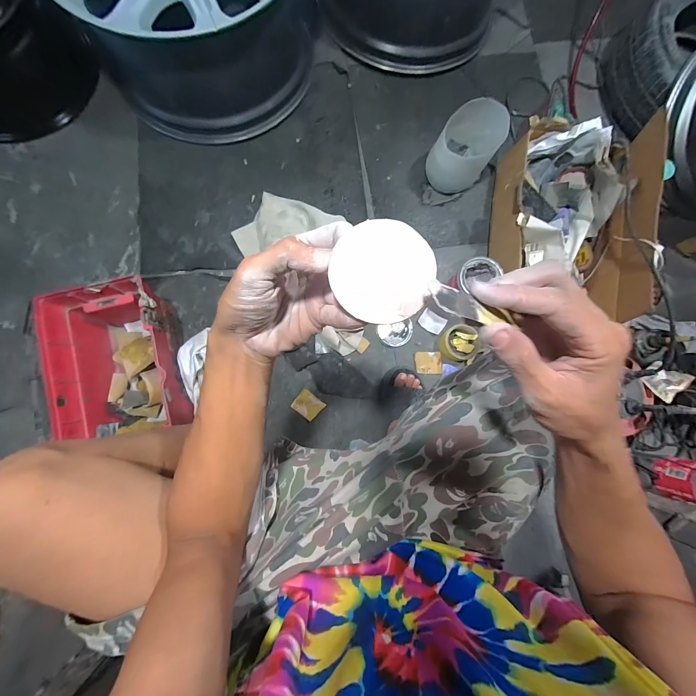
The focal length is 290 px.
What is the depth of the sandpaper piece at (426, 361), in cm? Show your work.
Edge pixels: (414, 362), (442, 362)
True size ≈ 7.2 cm
Size in pixels = 442 - 414 = 28 px
Distance from the camera = focal length · true size / size in pixels = 290 · 7.2 / 28 = 74.6 cm
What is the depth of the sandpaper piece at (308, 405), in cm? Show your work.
Edge pixels: (296, 396), (319, 414)
True size ≈ 7.1 cm
Size in pixels = √((319 - 296)² + (414 - 396)²) = 29 px
Distance from the camera = focal length · true size / size in pixels = 290 · 7.1 / 29 = 71.0 cm
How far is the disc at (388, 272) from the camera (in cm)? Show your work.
Edge pixels: (327, 271), (436, 271)
True size ≈ 6.9 cm
Size in pixels = 436 - 327 = 109 px
Distance from the camera = focal length · true size / size in pixels = 290 · 6.9 / 109 = 18.4 cm
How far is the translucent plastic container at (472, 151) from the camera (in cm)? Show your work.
Edge pixels: (497, 101), (436, 191)
True size ≈ 28.5 cm
Size in pixels = √((497 - 436)² + (191 - 101)²) = 109 px
Distance from the camera = focal length · true size / size in pixels = 290 · 28.5 / 109 = 75.8 cm
